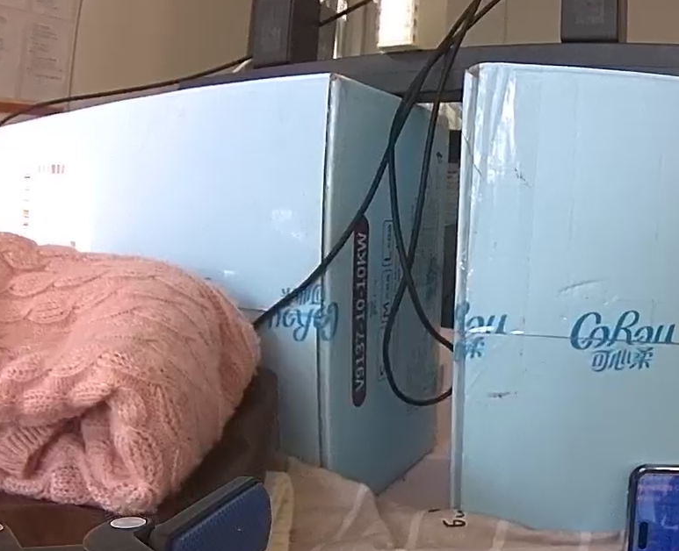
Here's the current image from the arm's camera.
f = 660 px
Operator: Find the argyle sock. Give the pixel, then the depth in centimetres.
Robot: Argyle sock not found.
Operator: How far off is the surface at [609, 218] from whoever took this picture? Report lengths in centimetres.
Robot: 30.7
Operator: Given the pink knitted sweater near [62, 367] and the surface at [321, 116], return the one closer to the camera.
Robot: pink knitted sweater near [62, 367]
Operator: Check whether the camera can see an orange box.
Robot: No.
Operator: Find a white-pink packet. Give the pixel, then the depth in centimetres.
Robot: Can't see any white-pink packet.
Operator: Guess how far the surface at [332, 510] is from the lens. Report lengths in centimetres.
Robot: 35.9
